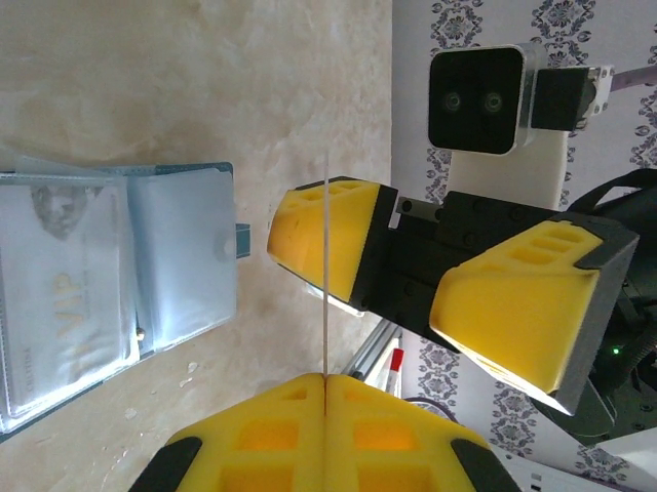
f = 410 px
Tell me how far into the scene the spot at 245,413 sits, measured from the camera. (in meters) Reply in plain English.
The camera is separated from the spot at 245,413 by 0.072 m.
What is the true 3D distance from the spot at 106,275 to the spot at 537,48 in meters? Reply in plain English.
The vector from the spot at 106,275 to the spot at 537,48 has a length of 0.205 m.
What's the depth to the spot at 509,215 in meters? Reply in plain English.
The distance between the camera and the spot at 509,215 comes out to 0.163 m.
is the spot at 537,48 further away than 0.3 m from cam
No
